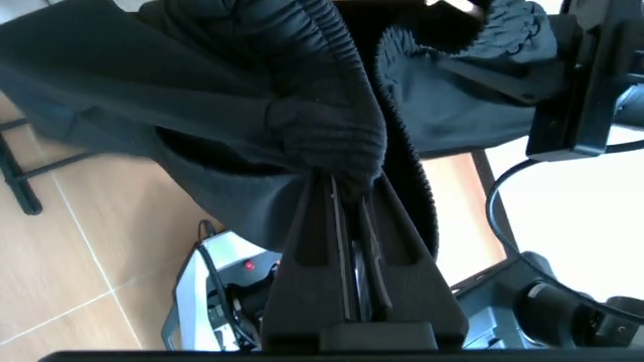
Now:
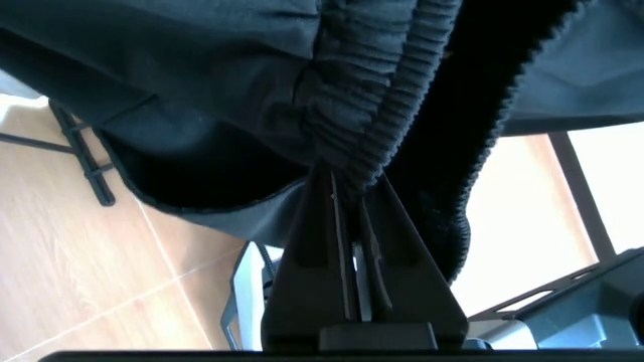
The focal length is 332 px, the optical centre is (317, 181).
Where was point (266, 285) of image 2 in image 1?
[210, 294]
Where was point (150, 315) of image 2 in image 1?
[80, 331]
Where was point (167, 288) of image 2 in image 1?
[101, 301]
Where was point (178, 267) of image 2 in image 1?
[114, 279]
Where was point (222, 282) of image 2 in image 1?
[163, 292]
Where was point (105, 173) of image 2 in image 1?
[30, 179]
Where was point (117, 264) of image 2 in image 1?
[42, 278]
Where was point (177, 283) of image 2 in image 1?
[112, 295]
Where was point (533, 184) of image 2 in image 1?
[458, 196]
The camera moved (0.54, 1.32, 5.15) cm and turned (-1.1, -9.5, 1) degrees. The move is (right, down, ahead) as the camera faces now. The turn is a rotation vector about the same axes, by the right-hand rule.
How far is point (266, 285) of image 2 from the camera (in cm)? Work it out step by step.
Match in image 1: (210, 294)
Lens distortion: small
Corrected for the turn = (210, 294) rotated by (1.1, 9.5, -1) degrees = (270, 284)
Shift in x = 270 − 266 = 4 px, too small to triangulate
Depth ≈ 96.1 cm
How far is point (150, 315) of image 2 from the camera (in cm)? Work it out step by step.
Match in image 1: (80, 331)
Lens distortion: small
Corrected for the turn = (80, 331) rotated by (1.1, 9.5, -1) degrees = (159, 313)
Shift in x = 159 − 150 = 9 px, too small to triangulate
Depth ≈ 112.5 cm
